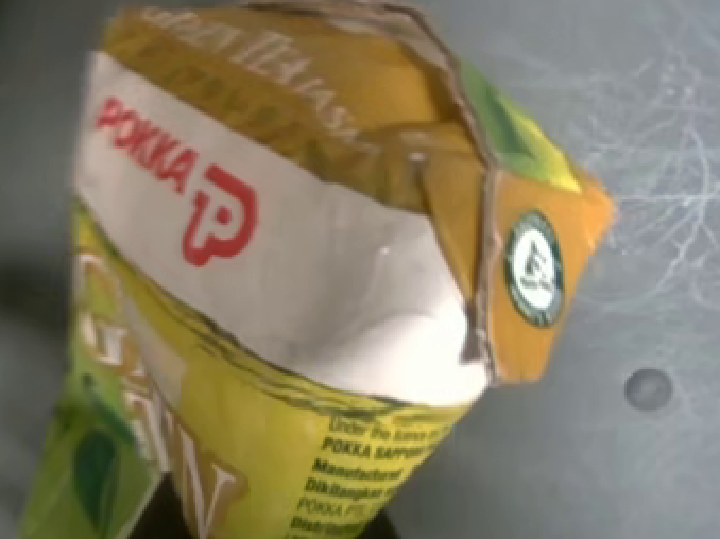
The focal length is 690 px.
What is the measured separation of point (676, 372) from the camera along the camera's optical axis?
0.379ft

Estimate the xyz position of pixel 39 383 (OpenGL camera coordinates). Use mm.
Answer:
(-59, -21, -119)

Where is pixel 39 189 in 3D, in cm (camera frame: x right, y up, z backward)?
(-5.5, 1.4, -11.1)

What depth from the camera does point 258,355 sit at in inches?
2.28

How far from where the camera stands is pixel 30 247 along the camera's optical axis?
0.371ft

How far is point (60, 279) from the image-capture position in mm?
116

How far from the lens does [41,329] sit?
0.117 metres

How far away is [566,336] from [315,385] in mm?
69

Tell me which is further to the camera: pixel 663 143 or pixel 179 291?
pixel 663 143

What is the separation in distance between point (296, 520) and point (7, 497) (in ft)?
0.295

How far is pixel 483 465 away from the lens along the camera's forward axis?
120mm

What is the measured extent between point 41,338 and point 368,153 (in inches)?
3.43

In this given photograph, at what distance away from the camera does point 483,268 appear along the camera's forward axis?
0.058 metres

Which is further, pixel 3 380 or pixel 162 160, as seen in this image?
pixel 3 380

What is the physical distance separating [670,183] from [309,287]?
0.075 metres

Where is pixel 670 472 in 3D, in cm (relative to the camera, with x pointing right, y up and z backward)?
(4.9, -3.2, -11.8)

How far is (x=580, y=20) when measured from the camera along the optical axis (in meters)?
0.107

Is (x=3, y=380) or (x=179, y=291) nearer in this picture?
(x=179, y=291)

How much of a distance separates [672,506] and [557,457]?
1.9cm

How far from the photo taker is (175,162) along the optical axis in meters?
0.062

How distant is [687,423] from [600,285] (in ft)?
0.085
